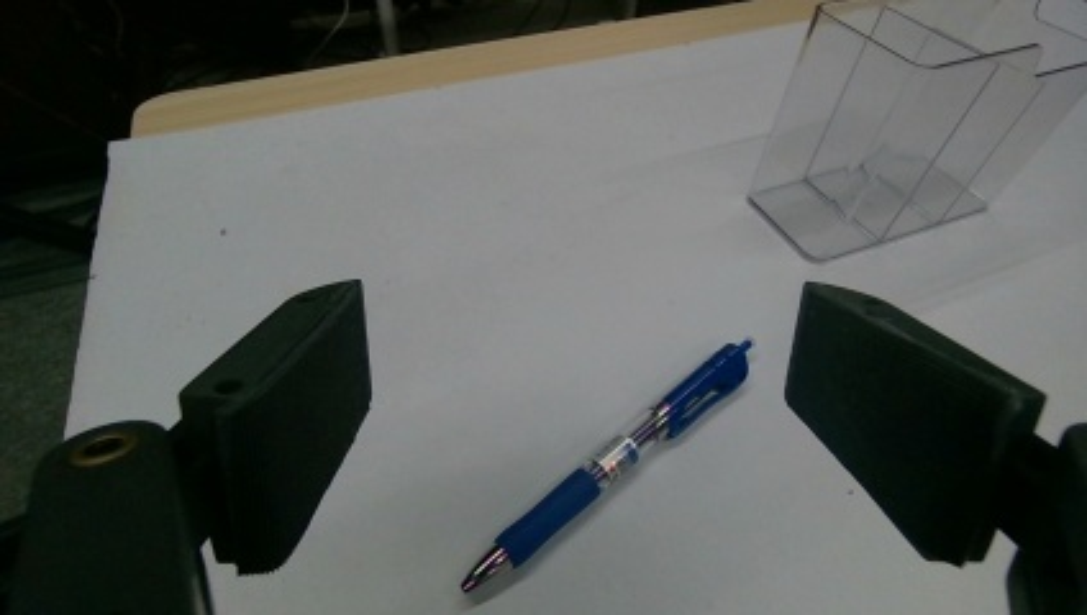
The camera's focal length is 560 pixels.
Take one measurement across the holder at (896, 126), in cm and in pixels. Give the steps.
True span ≈ 13.1 cm
Opposite edges: (772, 130), (1052, 130)
Apparent span = 1052 − 772 = 280 px
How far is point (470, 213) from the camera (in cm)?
28.9
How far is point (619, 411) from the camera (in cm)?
21.5
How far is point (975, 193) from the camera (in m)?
0.278
